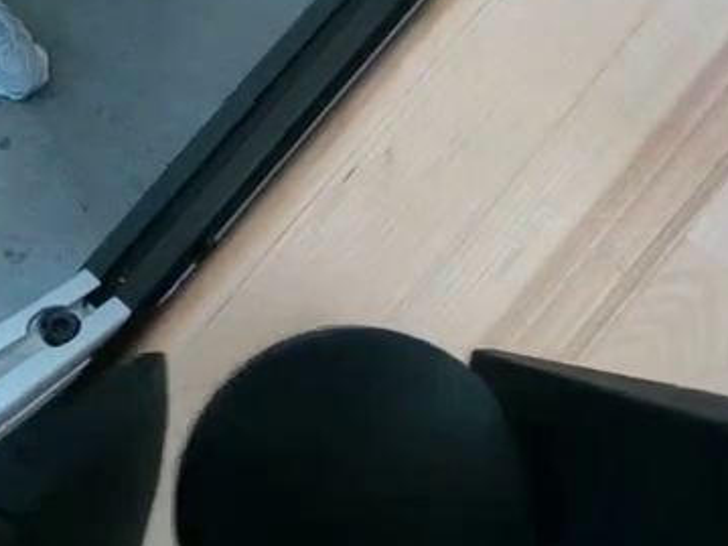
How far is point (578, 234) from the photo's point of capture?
7.63 inches

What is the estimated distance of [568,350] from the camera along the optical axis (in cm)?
18.9

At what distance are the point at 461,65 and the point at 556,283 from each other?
2.68 inches

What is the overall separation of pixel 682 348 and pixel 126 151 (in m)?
0.965

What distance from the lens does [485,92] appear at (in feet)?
0.649

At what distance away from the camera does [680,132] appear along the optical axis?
20.1 cm

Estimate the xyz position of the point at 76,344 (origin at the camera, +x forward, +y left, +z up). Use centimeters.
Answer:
(16.3, 7.5, -1.9)

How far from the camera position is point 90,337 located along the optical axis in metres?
0.166

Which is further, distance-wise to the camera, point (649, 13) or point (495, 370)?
point (649, 13)

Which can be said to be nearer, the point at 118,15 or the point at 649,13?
the point at 649,13

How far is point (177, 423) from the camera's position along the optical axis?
0.577ft

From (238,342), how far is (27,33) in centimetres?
101.0

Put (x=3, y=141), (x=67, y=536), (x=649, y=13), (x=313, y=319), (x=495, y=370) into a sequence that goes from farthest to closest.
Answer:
(x=3, y=141), (x=649, y=13), (x=313, y=319), (x=495, y=370), (x=67, y=536)

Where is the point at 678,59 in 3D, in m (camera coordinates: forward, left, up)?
(0.205, -0.089, 0.062)

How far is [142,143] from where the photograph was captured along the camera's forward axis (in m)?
1.015

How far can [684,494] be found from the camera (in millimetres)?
67

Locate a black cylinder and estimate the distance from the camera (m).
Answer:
(351,465), 0.078 m

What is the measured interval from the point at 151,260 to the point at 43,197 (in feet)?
3.057
